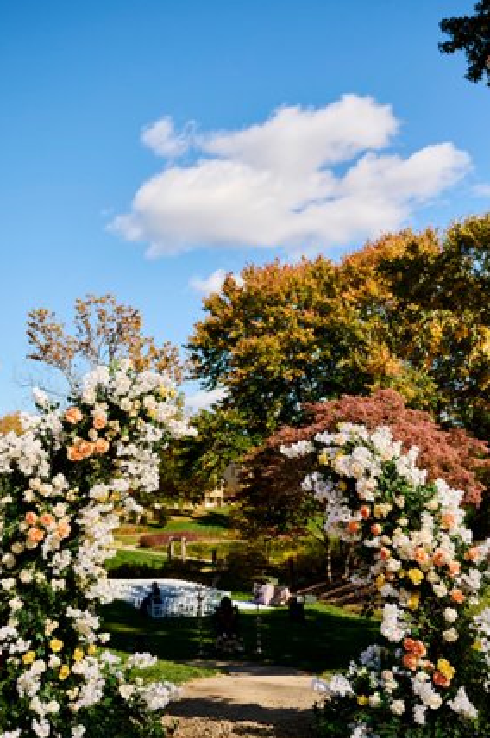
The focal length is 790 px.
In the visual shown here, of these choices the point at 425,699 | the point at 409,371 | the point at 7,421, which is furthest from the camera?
the point at 7,421

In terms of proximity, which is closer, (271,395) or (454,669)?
(454,669)

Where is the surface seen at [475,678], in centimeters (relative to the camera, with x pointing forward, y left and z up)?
(817, -237, -319)

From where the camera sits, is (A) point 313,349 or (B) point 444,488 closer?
(B) point 444,488

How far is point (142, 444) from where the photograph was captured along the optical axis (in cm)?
890

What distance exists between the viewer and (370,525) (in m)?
8.38

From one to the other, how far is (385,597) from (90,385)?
394 centimetres

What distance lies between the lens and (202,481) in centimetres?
3223

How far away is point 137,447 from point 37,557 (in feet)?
5.24

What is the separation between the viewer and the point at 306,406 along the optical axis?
26.7 metres

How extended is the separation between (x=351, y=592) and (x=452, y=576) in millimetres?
20117

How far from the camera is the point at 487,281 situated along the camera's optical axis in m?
13.0

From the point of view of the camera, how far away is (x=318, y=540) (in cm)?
3229

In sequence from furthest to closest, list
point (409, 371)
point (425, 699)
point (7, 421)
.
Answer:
point (7, 421), point (409, 371), point (425, 699)

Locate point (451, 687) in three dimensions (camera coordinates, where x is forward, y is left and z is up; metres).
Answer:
(8.07, -2.09, -3.24)

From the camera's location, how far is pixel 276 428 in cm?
3168

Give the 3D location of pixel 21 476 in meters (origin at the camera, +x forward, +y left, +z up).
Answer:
(8.79, 2.50, -1.21)

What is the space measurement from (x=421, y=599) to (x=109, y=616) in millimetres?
15638

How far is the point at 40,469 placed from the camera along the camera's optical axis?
8.51 metres

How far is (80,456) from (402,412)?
1677cm

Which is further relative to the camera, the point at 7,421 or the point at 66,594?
the point at 7,421

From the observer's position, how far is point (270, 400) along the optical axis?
32.6 meters

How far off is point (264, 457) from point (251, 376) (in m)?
7.58
